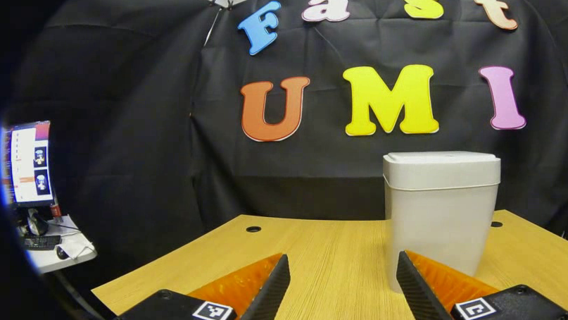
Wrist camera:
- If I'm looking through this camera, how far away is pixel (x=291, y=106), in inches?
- Somewhere near 33.2 in.
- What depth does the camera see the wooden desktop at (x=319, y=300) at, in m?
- 0.312 m or so.
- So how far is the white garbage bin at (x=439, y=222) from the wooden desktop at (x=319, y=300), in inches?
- I'd say 9.7 in.
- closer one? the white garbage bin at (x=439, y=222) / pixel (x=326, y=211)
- The white garbage bin at (x=439, y=222) is closest.
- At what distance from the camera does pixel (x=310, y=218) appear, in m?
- 0.795 m or so.
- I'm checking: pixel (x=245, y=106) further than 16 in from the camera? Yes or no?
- yes
